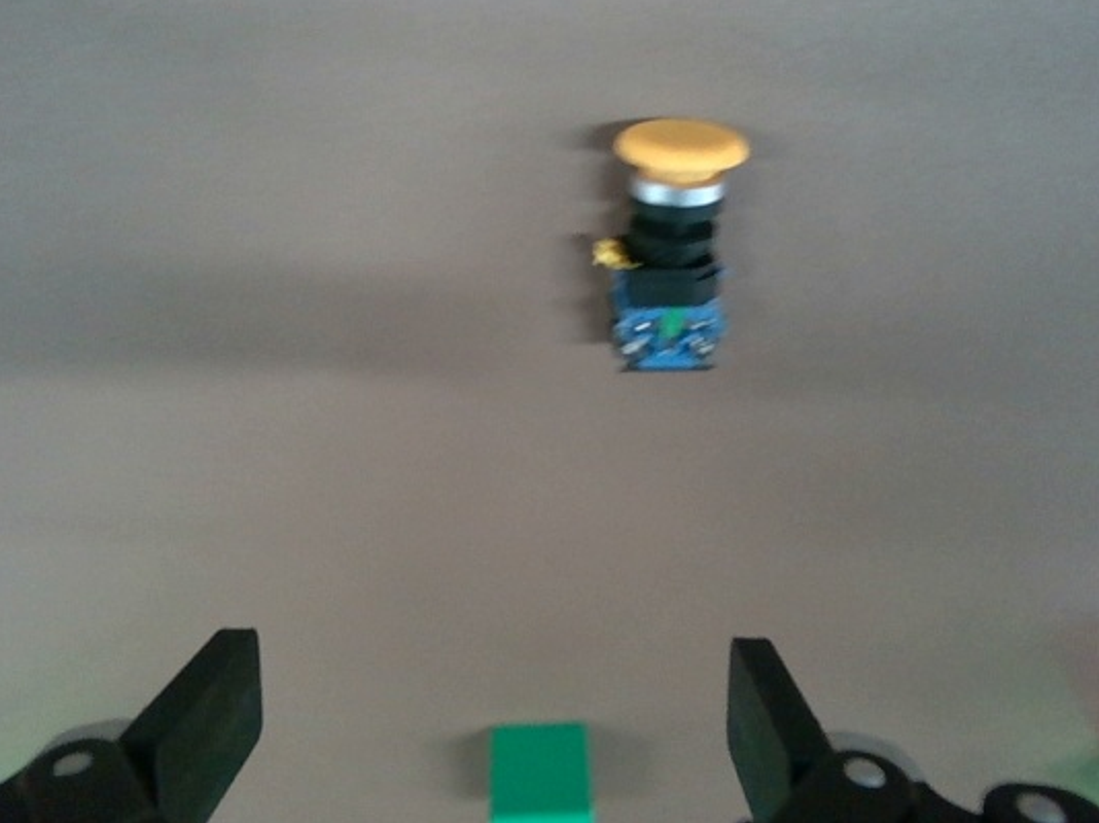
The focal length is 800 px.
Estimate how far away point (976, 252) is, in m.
0.288
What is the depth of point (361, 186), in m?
0.268
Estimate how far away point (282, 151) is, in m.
0.262
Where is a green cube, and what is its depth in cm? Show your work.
Location: (542, 803)
Edges: (490, 794), (589, 794)
Span in pixels = 589 - 490 = 99 px
Actual span ≈ 4.7 cm
Depth = focal length · actual span / span in pixels = 800 · 4.7 / 99 = 38.0 cm
